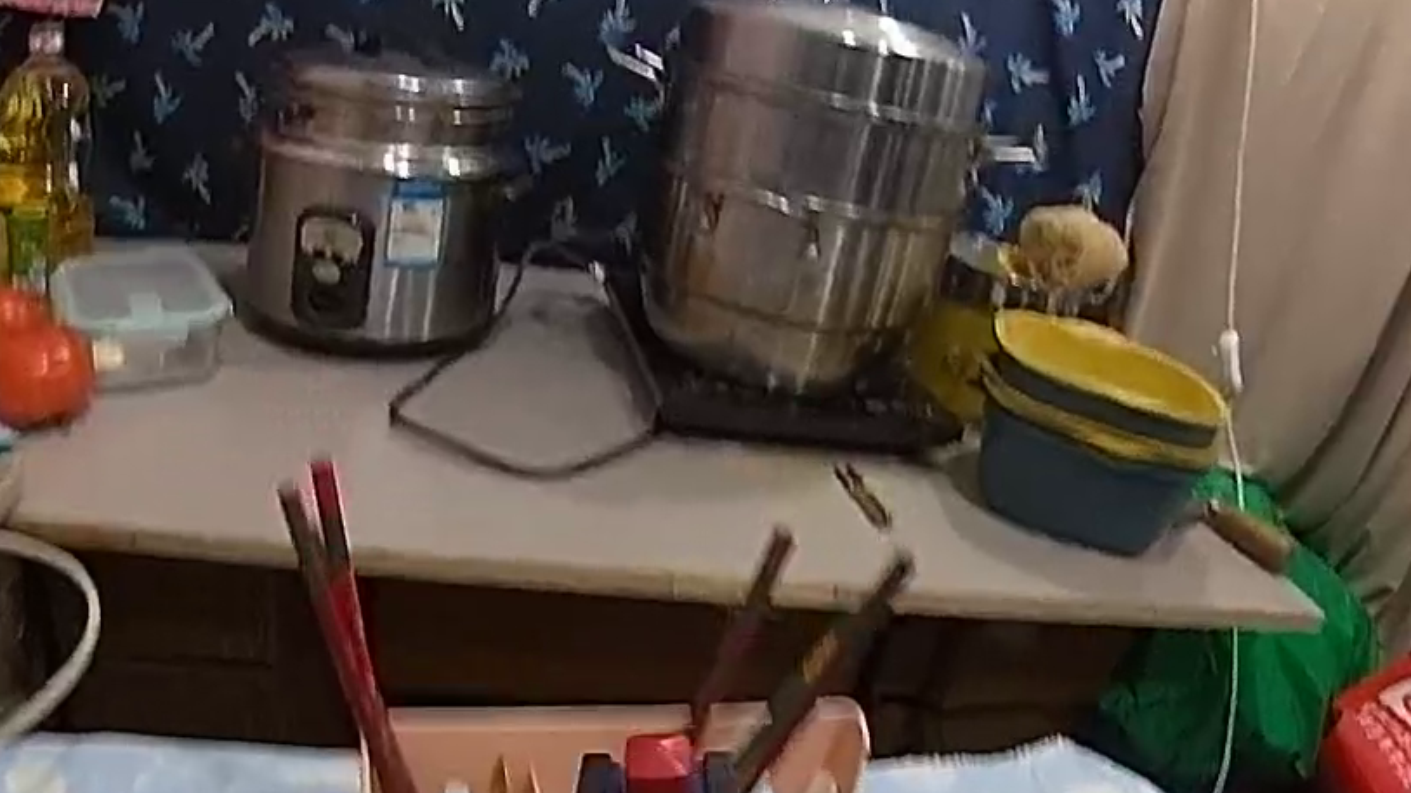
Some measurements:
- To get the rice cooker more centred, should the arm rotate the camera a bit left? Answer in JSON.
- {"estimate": "yes"}
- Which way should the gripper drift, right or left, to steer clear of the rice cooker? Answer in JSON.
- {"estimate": "right"}
